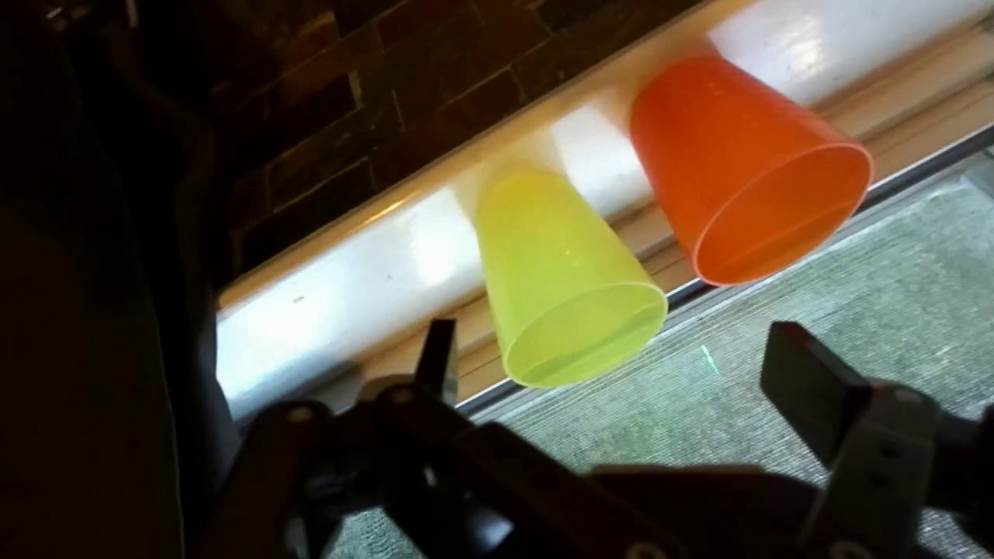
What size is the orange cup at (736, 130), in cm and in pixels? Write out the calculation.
Real span ~ 10.2 cm
Edge pixels: (694, 56), (805, 253)
Apparent span = sqrt((805 - 694)**2 + (253 - 56)**2) = 226 px
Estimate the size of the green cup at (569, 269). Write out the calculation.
Real span ~ 10.2 cm
Edge pixels: (547, 171), (594, 375)
Apparent span = sqrt((594 - 547)**2 + (375 - 171)**2) = 209 px
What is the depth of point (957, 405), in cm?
29.2
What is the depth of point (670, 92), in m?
0.26
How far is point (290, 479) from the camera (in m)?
0.09
